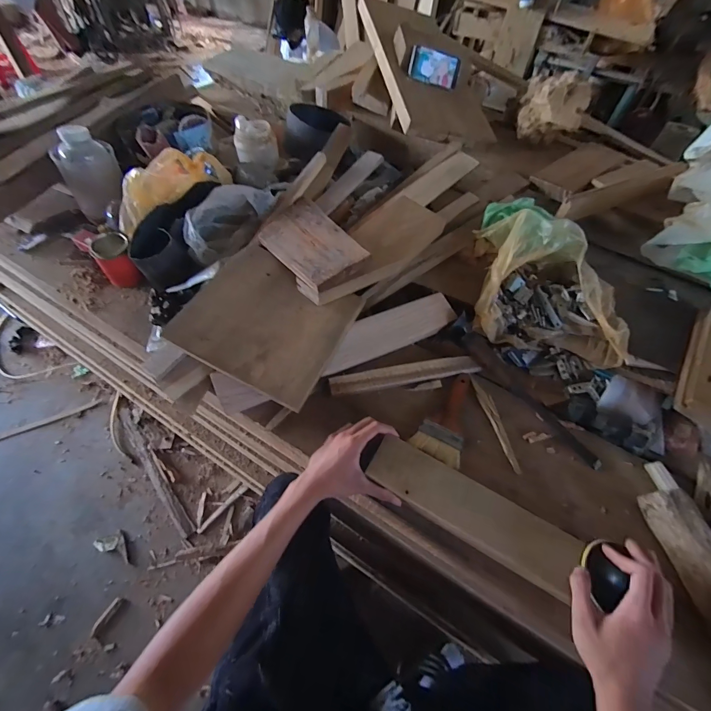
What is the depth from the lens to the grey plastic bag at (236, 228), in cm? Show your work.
Edges: (195, 260), (283, 184)
True size parallel to the image plane ≈ 24.9 cm
Size in the image = √((283 - 195)² + (260 - 184)²) = 116 px
Focal length ≈ 340 px
Depth = focal length × true size / size in the image = 340 × 24.9 / 116 = 73.0 cm
